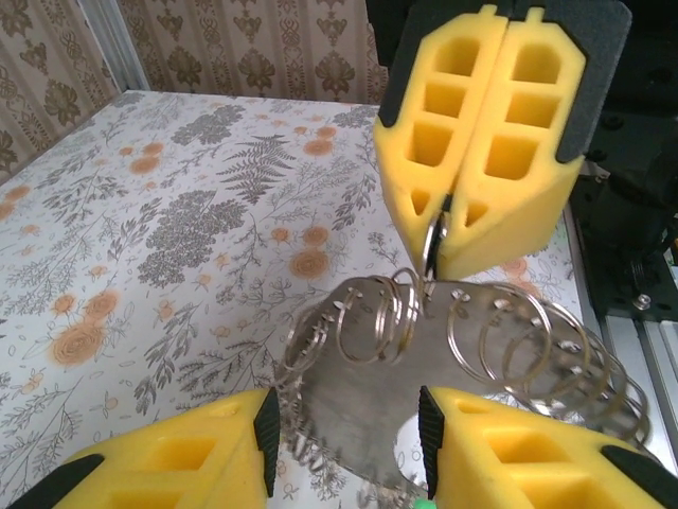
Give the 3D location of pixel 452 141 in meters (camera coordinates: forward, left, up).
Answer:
(0.100, -0.027, 0.028)

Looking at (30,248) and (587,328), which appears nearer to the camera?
(587,328)

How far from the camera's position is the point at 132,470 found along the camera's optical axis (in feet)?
0.198

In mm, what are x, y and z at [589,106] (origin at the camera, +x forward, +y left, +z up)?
(92, -56, 34)

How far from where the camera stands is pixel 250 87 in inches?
29.23

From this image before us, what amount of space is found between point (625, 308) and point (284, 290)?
0.997ft

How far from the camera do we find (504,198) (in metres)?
0.094

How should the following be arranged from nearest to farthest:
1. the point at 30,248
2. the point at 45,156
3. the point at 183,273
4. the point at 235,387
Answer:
the point at 235,387 < the point at 183,273 < the point at 30,248 < the point at 45,156

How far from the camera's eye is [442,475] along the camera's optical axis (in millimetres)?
76

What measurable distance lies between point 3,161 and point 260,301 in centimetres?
48.5

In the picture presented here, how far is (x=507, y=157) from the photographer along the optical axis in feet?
0.328

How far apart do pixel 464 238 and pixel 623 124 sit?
0.084 meters

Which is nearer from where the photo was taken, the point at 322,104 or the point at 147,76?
the point at 322,104

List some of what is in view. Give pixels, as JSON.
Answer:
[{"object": "keyring", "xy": [355, 419]}]

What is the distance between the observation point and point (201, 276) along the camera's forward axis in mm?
413

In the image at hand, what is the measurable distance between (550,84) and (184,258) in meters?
0.399

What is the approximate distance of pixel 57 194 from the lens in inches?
20.64

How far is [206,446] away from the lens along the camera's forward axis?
0.235 feet
